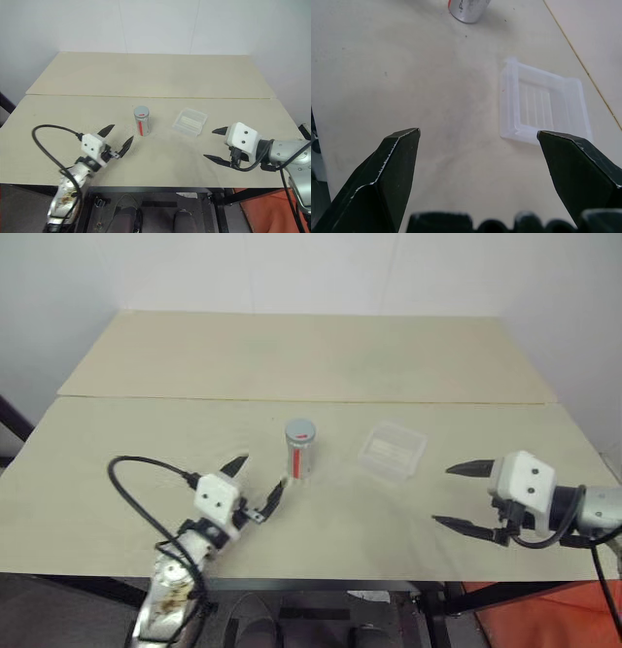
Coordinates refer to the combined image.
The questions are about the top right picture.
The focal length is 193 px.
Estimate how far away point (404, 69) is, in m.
0.218
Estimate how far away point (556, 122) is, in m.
0.258
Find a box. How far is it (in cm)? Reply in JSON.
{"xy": [545, 106], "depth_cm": 26.5}
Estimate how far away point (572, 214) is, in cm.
7.5
